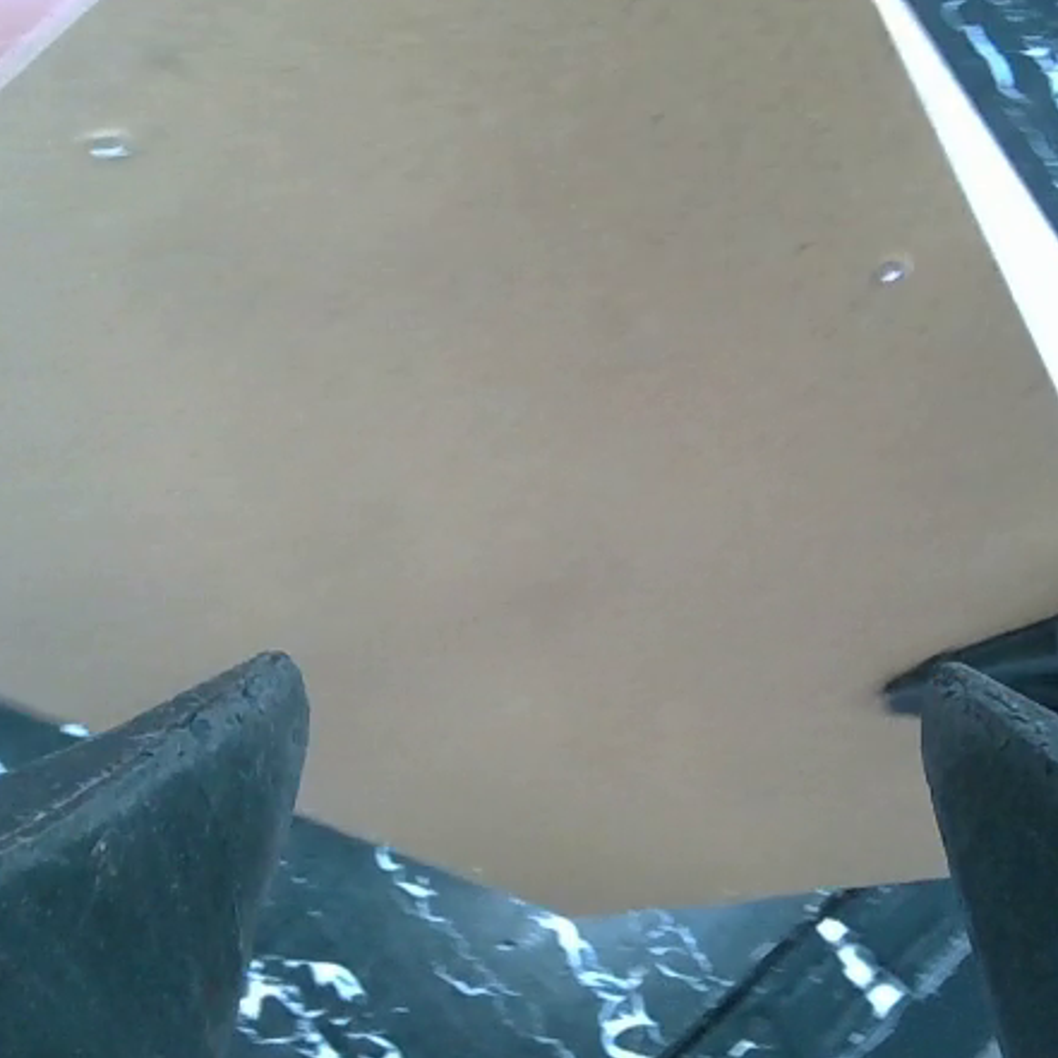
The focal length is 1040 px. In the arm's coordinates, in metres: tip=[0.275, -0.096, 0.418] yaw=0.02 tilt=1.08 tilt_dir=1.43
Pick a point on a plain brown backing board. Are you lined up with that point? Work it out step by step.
Plain brown backing board: at (430, 385)
Spot straight below the gripper: (471, 702)
Error right in the image: about -0.025 m
Error up in the image: about 0.050 m
Image right, in the arm's axes = (cos(yaw), sin(yaw)) = (cos(0.02), sin(0.02)) = (1.000, 0.020)
Image up, in the arm's axes = (-sin(yaw), cos(yaw)) = (-0.020, 1.000)
Move = error right * image right + error up * image up = -0.025 * (1.000, 0.020) + 0.050 * (-0.020, 1.000) = (-0.026, 0.050) m
Target = tip + move = (0.275, -0.096) + (-0.026, 0.050) = (0.249, -0.046) m
Distance to move = sqrt((-0.026)^2 + 0.050^2) = 0.056 m
Lined up (within 0.02 m)? 0.056 >= 0.02, so no
